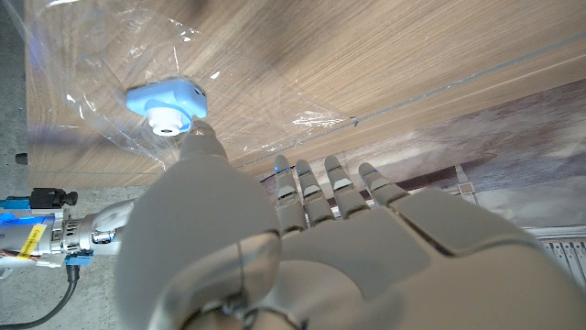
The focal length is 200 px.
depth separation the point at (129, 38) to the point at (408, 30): 4.4 cm
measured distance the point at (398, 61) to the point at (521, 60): 22.0 cm
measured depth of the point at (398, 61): 26.9 cm
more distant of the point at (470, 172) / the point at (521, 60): the point at (470, 172)
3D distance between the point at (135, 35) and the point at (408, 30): 26.3 cm
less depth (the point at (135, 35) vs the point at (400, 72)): the point at (135, 35)
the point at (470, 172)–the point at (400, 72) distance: 40.0 cm
